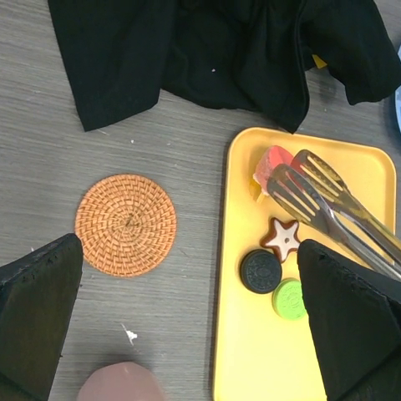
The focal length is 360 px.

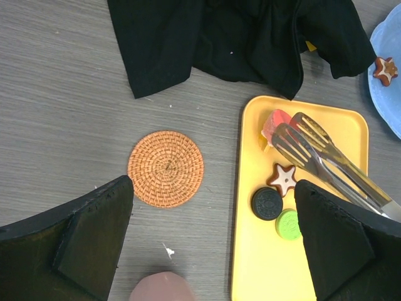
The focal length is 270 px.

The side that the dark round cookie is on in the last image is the right.
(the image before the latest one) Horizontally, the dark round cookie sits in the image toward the right.
